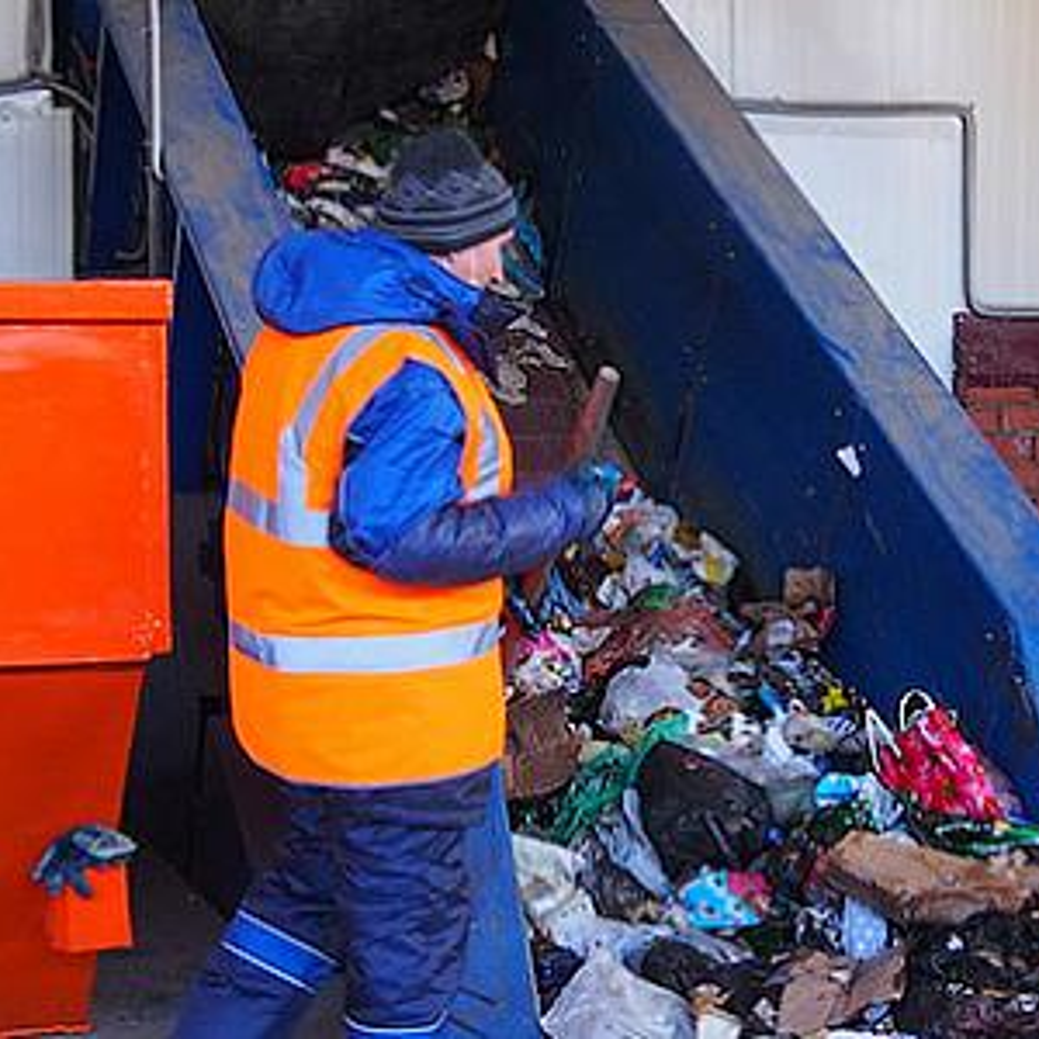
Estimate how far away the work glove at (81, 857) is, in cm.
463.7
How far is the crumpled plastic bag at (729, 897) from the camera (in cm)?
525.8
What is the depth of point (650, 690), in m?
5.91
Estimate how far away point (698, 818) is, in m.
5.38
